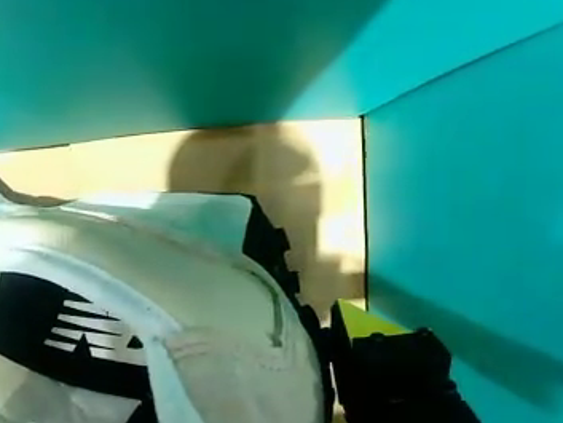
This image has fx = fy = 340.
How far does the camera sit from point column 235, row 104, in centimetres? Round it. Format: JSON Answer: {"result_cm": 11}
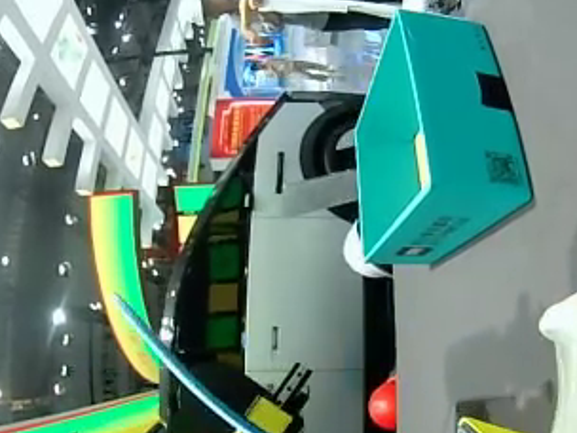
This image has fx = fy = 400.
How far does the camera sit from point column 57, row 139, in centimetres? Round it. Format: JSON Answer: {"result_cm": 615}
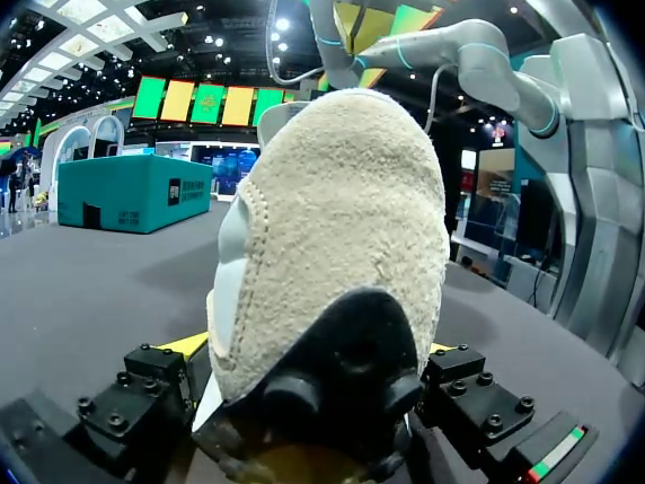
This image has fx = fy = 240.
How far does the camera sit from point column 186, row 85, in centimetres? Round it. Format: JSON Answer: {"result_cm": 438}
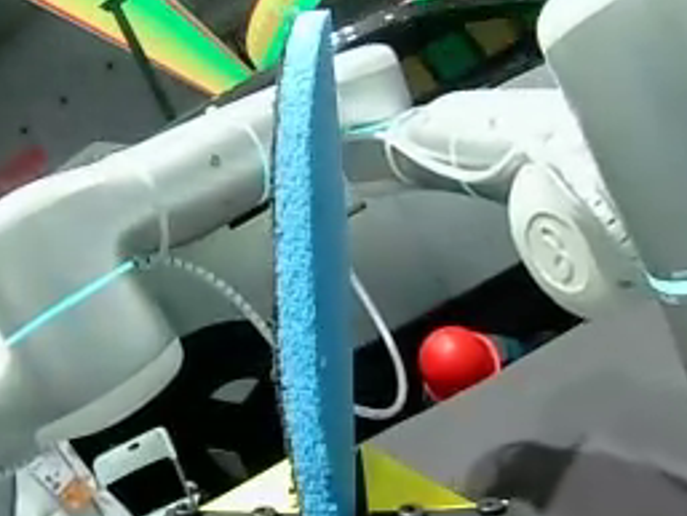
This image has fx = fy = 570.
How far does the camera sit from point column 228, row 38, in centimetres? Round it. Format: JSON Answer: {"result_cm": 701}
